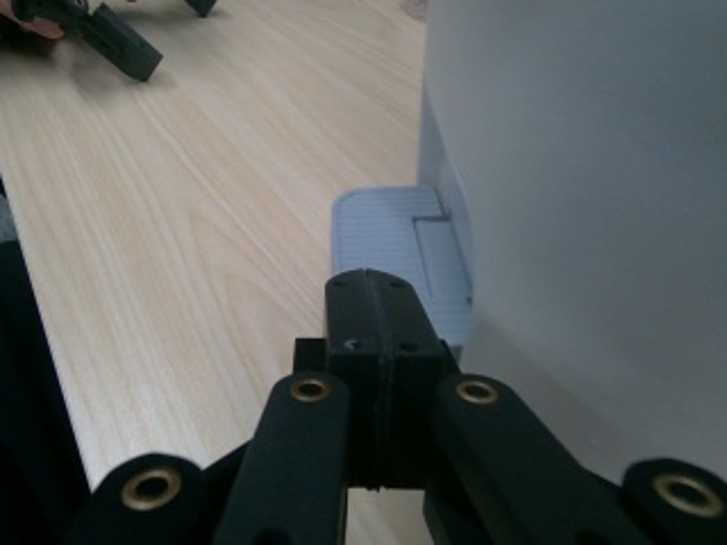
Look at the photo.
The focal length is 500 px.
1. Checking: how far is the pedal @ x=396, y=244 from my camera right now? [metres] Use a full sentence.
From the viewpoint of this photo, the pedal @ x=396, y=244 is 0.162 m away.
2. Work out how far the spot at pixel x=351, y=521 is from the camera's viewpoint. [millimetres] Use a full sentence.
Looking through the camera, the spot at pixel x=351, y=521 is about 135 mm away.
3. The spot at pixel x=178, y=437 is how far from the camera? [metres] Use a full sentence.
The spot at pixel x=178, y=437 is at a depth of 0.148 m.
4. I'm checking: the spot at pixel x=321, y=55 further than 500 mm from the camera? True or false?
False.
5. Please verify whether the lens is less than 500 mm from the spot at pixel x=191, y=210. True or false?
True.
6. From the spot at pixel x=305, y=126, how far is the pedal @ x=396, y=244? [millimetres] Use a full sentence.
The spot at pixel x=305, y=126 and the pedal @ x=396, y=244 sit about 123 mm from each other.
